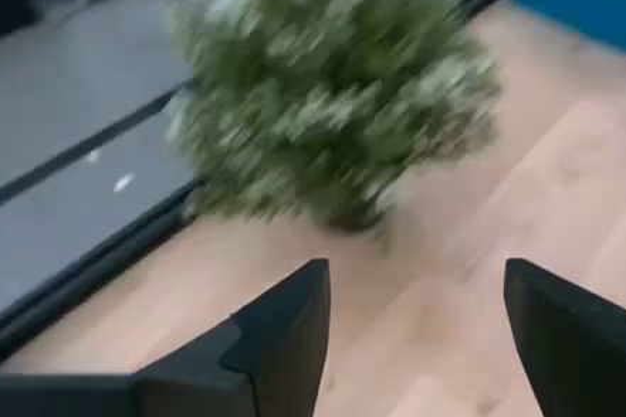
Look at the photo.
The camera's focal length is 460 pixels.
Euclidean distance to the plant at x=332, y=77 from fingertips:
12.8cm
